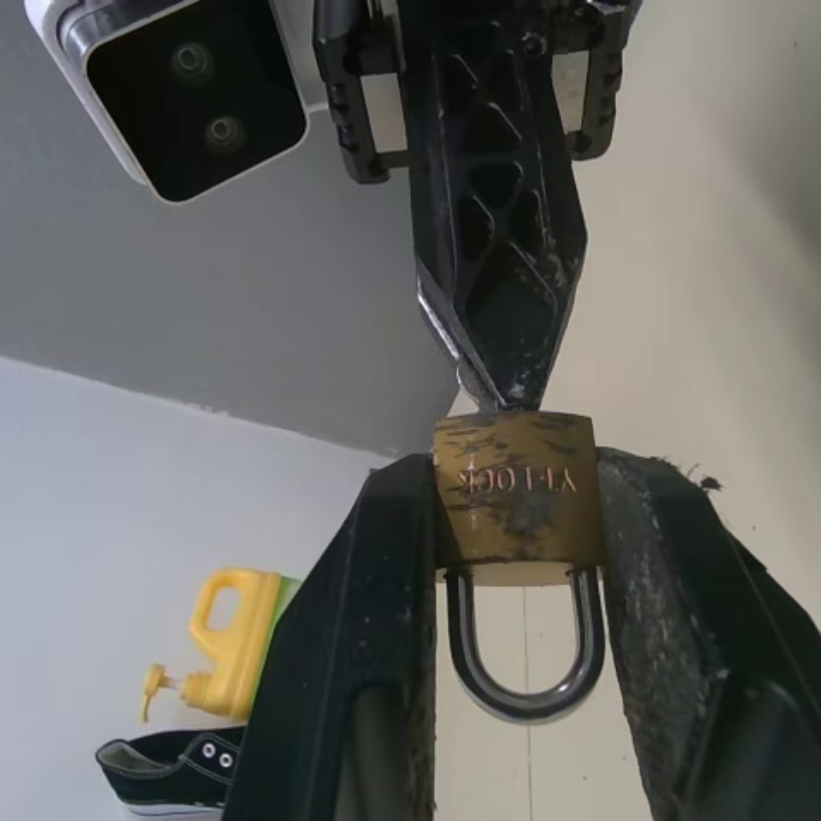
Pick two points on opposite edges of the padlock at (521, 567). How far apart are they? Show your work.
Real size ≈ 4.3 cm
Edge pixels: (516, 411), (526, 722)
Size in pixels = √((526 - 516)² + (722 - 411)²) = 311 px
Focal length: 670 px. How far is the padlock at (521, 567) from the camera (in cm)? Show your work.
Depth = focal length × real size / size in pixels = 670 × 4.3 / 311 = 9.3 cm
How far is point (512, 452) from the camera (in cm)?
9.4
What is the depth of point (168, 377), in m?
0.838
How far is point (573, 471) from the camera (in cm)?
9.3
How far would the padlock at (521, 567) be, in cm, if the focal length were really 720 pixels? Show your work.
Depth = focal length × real size / size in pixels = 720 × 4.3 / 311 = 10.0 cm
